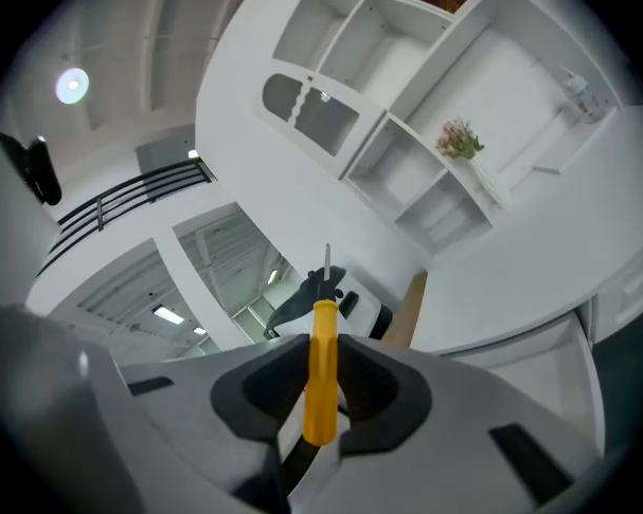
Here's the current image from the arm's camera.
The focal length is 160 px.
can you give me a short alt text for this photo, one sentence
A gripper holds a yellow-handled tool in front of white shelves with a small bunch of flowers.

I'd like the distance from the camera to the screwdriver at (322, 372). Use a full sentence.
The estimated depth of the screwdriver at (322, 372) from the camera is 0.100m.

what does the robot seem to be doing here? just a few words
holding a tool near furniture

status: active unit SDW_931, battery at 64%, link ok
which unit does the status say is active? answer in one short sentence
The active unit is SDW_931.

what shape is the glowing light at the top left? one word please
round

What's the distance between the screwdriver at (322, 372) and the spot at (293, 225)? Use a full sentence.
In the real scene, the screwdriver at (322, 372) and the spot at (293, 225) are separated by 1.257m, point to point.

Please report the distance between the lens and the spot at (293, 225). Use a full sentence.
The photo places the spot at (293, 225) at a depth of 1.288m.

